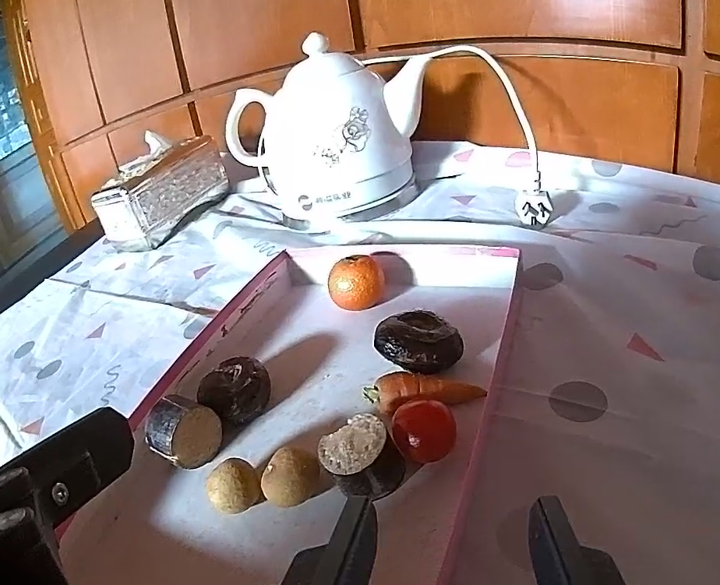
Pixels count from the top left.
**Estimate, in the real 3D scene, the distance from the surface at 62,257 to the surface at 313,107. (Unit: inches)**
21.9 inches.

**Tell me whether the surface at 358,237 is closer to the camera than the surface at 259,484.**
Nope.

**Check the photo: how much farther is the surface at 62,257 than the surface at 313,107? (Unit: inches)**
11.2 inches.

